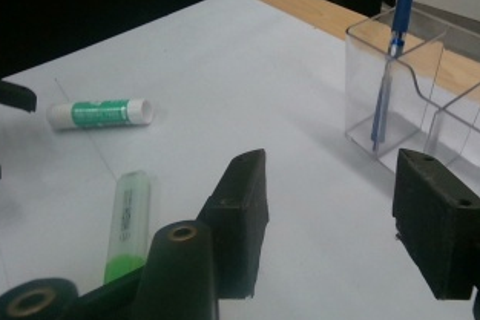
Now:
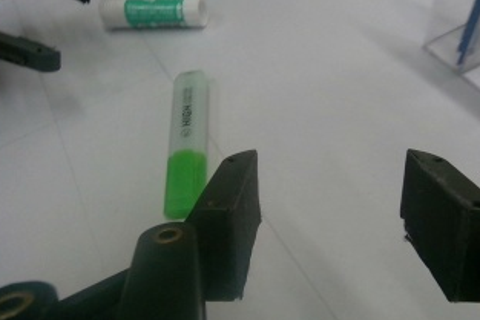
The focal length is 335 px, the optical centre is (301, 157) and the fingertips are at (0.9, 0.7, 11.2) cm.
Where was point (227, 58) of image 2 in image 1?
[169, 154]
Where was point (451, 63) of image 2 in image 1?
[368, 149]
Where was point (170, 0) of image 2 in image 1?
[116, 103]
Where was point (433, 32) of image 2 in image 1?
[352, 119]
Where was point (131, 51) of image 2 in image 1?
[77, 151]
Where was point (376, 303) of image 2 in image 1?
out of view
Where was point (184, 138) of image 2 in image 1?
[123, 242]
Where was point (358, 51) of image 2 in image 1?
[287, 141]
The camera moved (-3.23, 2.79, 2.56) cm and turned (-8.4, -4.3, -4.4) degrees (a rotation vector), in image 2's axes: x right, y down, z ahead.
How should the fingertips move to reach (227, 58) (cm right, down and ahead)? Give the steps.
In image 1: (169, 154)
Lens distortion: small
Corrected for the turn = (169, 154) rotated by (8.4, 4.3, 4.4) degrees = (198, 96)
Shift in y = 96 − 58 = 38 px
Pixels from centre = 96 − 157 = -61 px
Depth = (focal length × move down − pixels from centre × move ahead) / shift = (335 × 2.79 − (-61) × 2.56) / 38 = (934.65 − (-156.16)) / 38 = 1090.81 / 38 = 28.7 cm
Right of the camera = (x − centre x) × depth / focal length = (227 − 301) × 28.7 / 335 = -6.3 cm
Down from the camera = (y − centre y) × depth / focal length = (58 − 157) × 28.7 / 335 = -8.5 cm
Offset = (right, down, depth) − fingertips = (-6.3, -8.5, 28.7) − (0.9, 0.7, 11.2) = (-7.2, -9.2, 17.5) cm
Would the fingertips close on that exact spot? no
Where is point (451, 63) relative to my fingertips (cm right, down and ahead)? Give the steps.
In image 1: (368, 149)
Lens distortion: small
Corrected for the turn = (368, 149) rotated by (8.4, 4.3, 4.4) degrees = (398, 105)
Shift in x = 398 − 451 = -53 px
Pixels from centre = 398 − 301 = 97 px
Depth = (focal length × move right − pixels from centre × move ahead) / shift = (335 × (-3.23) − 97 × 2.56) / (-53) = (-1082.05 − 248.32) / (-53) = -1330.37 / (-53) = 25.1 cm
Right of the camera ≈ 11.4 cm
Down from the camera ≈ -7.1 cm
Offset = (right, down, depth) − fingertips = (11.4, -7.1, 25.1) − (0.9, 0.7, 11.2) = (10.5, -7.8, 13.9) cm
Would the fingertips close on that exact spot? no
